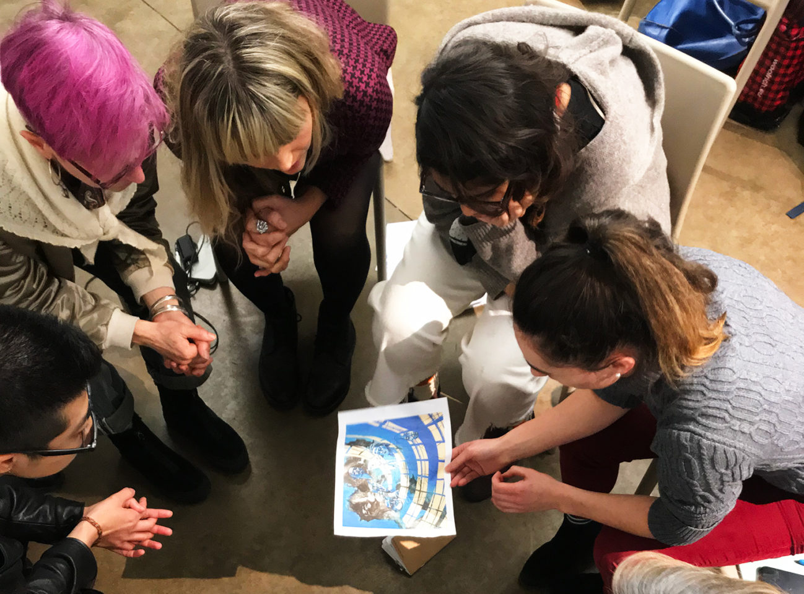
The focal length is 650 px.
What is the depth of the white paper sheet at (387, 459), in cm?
141.3
